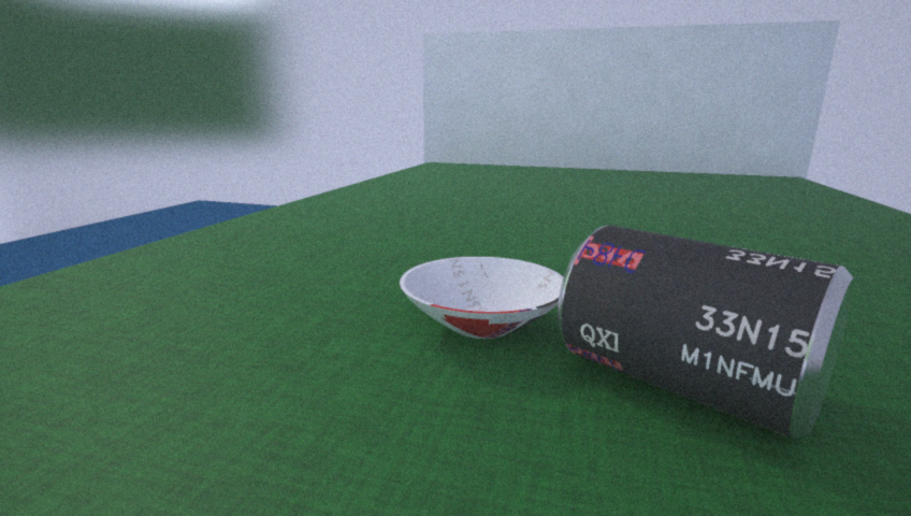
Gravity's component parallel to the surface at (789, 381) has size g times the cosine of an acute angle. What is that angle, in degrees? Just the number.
2
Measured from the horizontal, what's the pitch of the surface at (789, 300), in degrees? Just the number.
42
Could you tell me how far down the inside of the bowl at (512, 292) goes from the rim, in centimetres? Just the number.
2.6
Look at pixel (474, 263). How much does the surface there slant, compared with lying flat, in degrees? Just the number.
53
